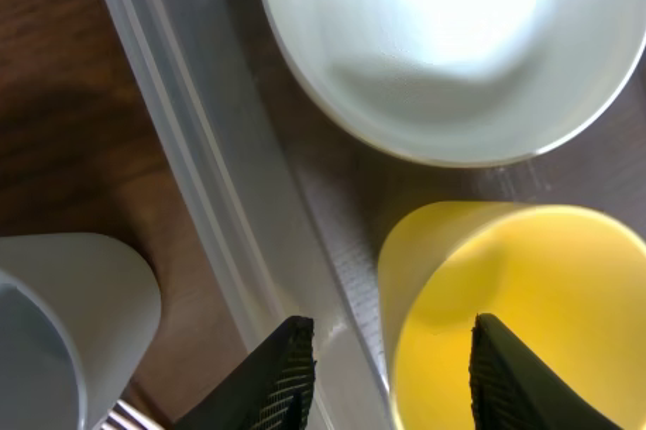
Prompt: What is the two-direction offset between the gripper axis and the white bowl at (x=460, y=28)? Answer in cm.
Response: Go 3.3 cm right and 4.5 cm up.

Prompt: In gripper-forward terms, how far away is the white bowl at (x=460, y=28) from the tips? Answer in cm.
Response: 12.2 cm ahead.

